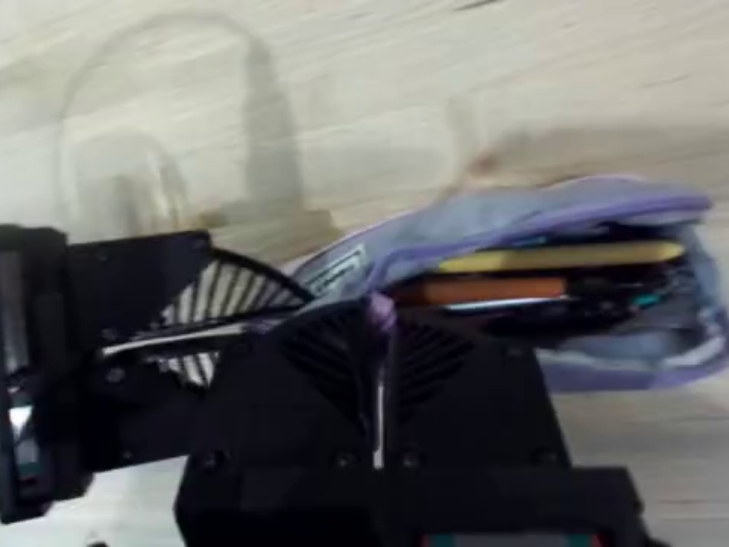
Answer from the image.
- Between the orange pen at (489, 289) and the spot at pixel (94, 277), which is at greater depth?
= orange pen at (489, 289)
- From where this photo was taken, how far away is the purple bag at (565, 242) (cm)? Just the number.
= 26.0
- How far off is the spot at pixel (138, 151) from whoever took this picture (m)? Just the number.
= 0.363
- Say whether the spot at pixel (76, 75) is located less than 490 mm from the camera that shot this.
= yes
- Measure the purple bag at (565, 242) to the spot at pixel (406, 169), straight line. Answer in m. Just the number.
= 0.099
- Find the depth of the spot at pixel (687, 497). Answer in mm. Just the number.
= 285
